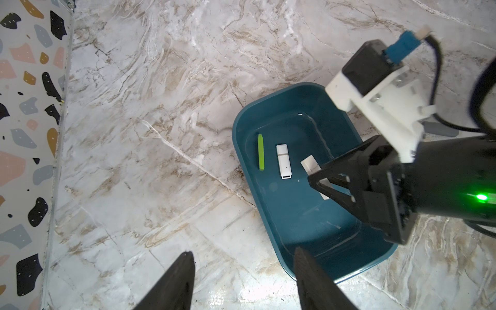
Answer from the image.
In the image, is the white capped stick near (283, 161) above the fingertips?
yes

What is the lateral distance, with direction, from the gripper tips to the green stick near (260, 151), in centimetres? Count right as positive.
2.5

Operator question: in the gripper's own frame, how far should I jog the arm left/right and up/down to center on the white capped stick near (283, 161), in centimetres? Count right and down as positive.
[6.3, 4.6]

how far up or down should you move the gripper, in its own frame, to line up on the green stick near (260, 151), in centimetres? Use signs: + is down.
3.2

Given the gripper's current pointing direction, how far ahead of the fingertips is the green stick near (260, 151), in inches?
7.9

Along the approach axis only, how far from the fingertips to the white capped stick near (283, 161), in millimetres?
195

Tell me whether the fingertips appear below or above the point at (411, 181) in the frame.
below

